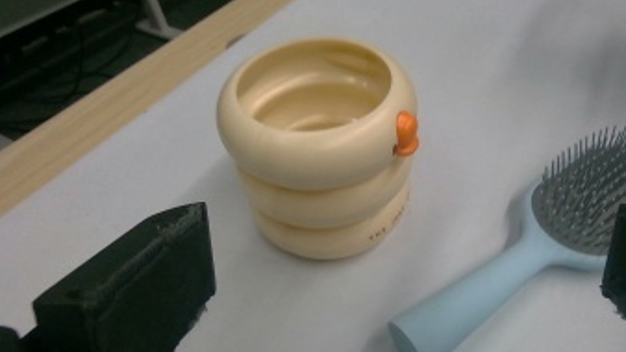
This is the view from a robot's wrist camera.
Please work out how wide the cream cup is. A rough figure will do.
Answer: roughly 4 inches
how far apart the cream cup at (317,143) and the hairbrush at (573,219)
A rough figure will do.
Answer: roughly 6 inches
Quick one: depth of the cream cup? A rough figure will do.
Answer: roughly 7 inches
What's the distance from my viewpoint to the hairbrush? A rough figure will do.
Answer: roughly 9 inches
